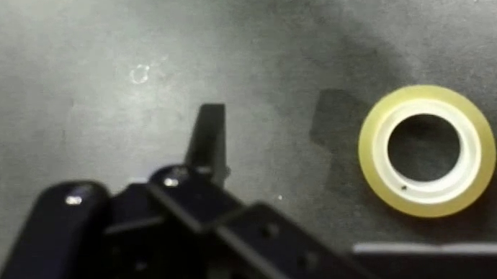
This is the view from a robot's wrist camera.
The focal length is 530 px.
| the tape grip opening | 2 in |
